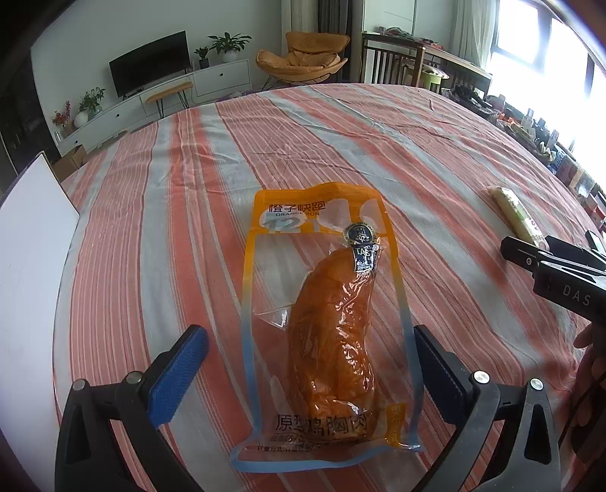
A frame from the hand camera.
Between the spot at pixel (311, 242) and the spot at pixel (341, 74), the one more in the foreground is the spot at pixel (311, 242).
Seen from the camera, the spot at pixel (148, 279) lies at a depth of 13.1 centimeters.
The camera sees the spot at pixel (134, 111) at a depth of 153.2 centimeters.
